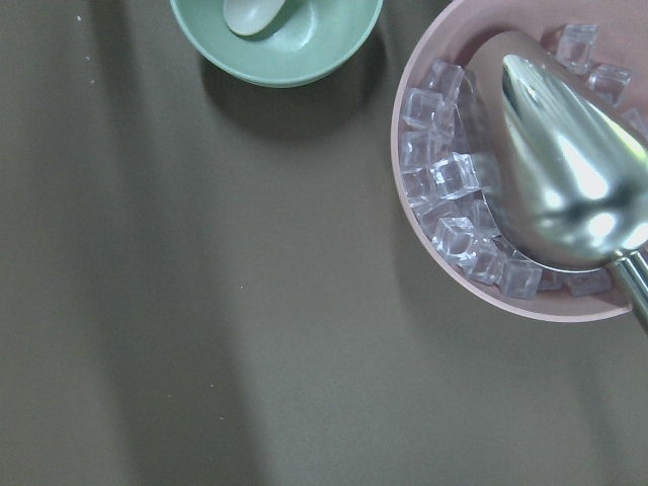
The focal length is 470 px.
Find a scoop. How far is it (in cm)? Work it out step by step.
Pixel: (561, 166)
Endpoints: (514, 247), (622, 120)
Apparent span = √((622 - 514)² + (247 - 120)²) = 167 px
Physical span ≈ 9.1 cm
Distance = focal length × physical span / apparent span = 470 × 9.1 / 167 = 25.6 cm
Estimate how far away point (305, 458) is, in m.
0.346
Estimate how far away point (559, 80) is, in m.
0.272
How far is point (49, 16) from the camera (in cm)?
34.0
